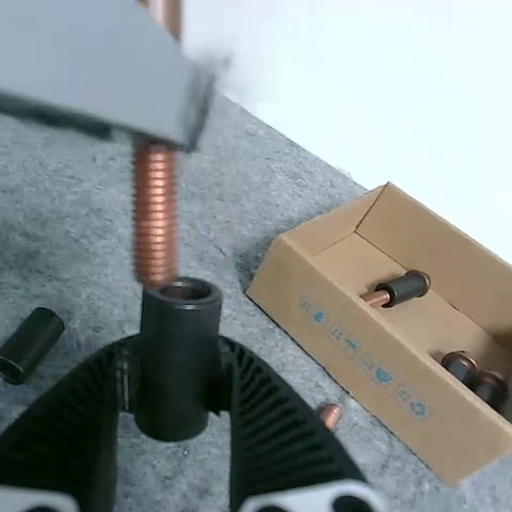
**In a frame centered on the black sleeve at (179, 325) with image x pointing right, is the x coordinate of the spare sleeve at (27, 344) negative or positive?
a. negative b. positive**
a

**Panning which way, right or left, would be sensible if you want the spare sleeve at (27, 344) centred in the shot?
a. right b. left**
b

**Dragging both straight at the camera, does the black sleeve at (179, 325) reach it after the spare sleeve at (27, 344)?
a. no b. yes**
a

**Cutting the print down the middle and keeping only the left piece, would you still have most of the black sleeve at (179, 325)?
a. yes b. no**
a

